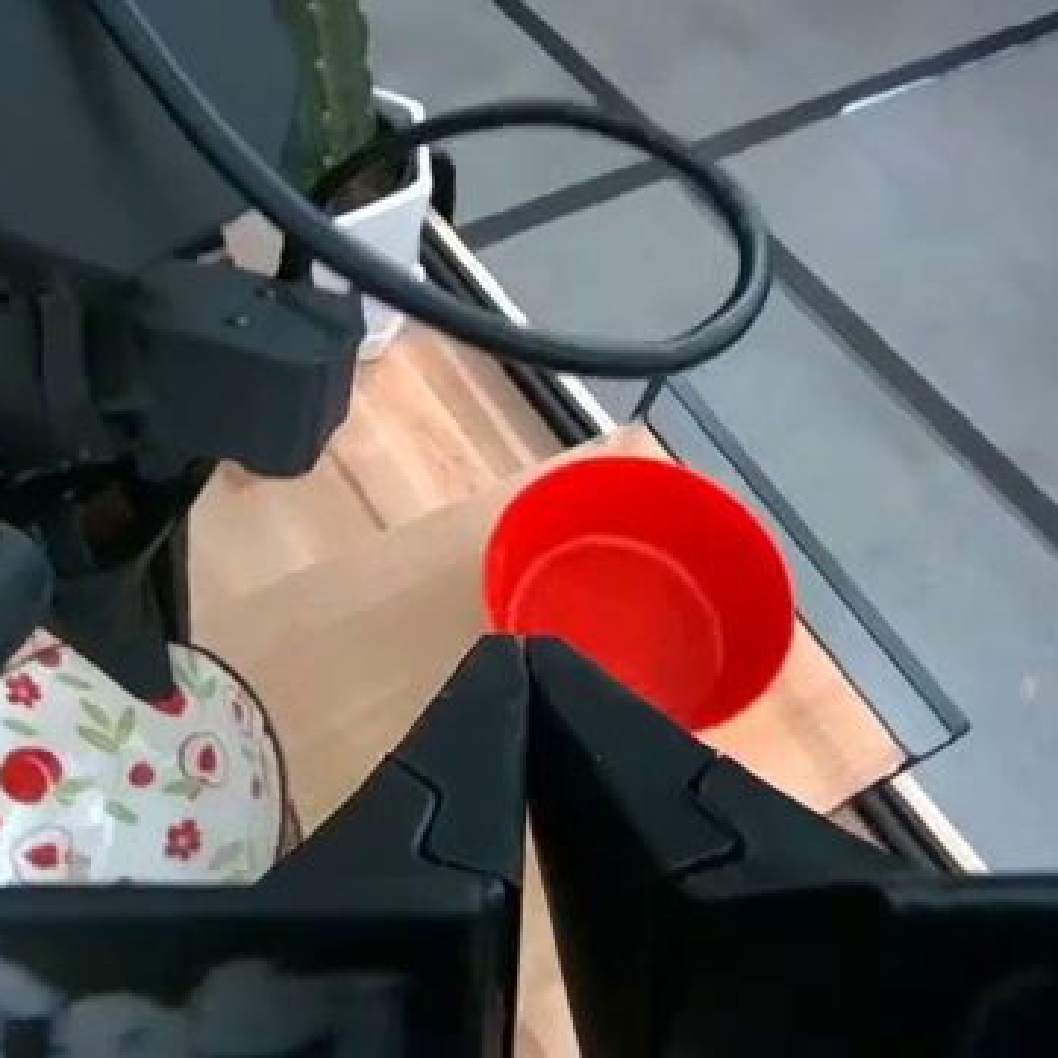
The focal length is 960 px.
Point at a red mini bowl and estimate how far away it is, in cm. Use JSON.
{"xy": [636, 568], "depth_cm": 41.3}
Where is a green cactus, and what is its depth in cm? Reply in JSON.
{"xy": [333, 121], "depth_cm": 54.6}
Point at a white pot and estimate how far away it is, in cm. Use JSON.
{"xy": [386, 221], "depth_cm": 57.5}
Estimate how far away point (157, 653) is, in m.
0.286
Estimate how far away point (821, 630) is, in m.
0.402
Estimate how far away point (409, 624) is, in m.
0.411
